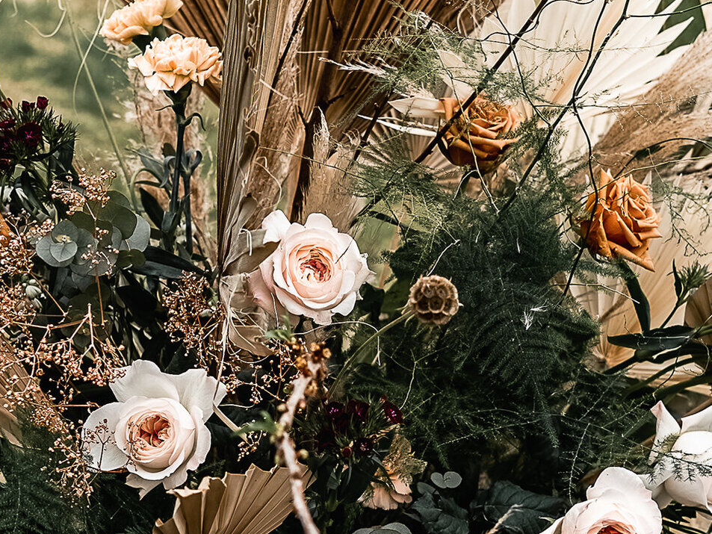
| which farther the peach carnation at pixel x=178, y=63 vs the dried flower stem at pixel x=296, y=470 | the peach carnation |
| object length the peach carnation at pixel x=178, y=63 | 6.3 cm |
